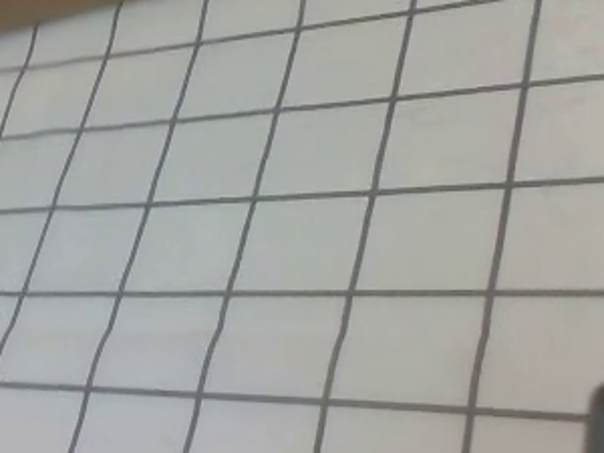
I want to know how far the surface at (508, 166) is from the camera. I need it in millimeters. 406 mm
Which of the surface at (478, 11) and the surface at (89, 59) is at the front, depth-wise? The surface at (478, 11)
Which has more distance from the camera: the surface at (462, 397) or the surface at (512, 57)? The surface at (512, 57)
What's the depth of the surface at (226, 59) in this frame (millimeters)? 495 mm
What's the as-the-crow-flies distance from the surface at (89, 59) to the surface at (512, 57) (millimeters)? 199 mm
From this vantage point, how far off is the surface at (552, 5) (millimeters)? 432 mm
